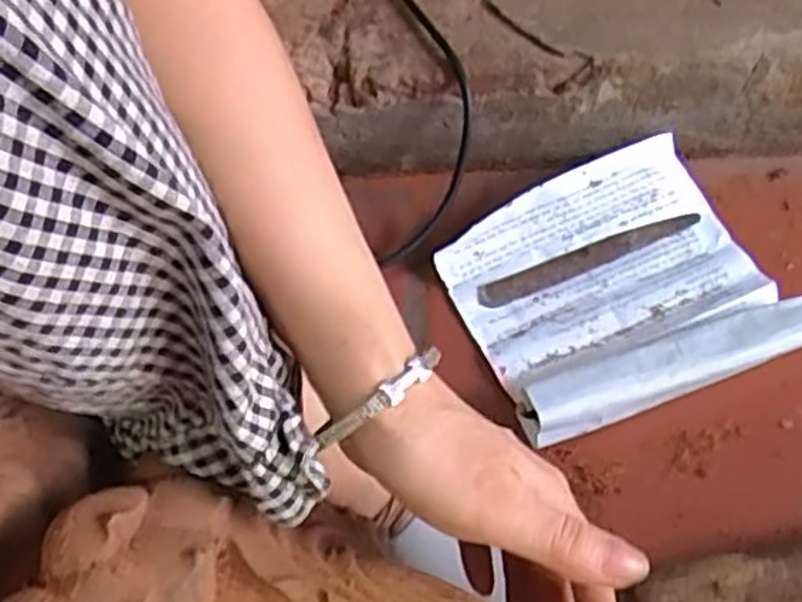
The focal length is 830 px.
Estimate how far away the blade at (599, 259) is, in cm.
60.9
